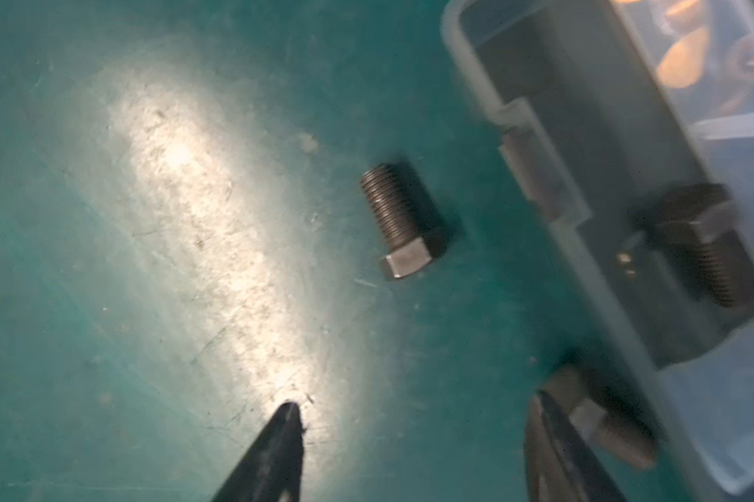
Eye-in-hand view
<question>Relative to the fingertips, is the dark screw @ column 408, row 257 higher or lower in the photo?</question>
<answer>In the photo, the dark screw @ column 408, row 257 appears higher than the fingertips.</answer>
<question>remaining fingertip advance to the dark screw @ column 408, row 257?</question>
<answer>Roughly 74 mm ahead of the tips.</answer>
